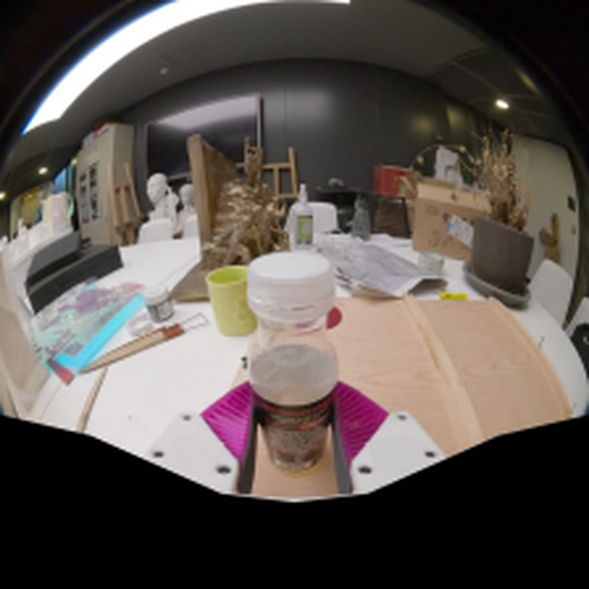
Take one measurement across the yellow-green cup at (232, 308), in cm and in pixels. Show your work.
True span ≈ 11.9 cm
Edges: (224, 266), (237, 334)
Span in the image = √((237 − 224)² + (334 − 266)²) = 69 px
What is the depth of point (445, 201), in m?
0.667
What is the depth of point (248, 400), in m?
0.114
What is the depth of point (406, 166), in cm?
204.4
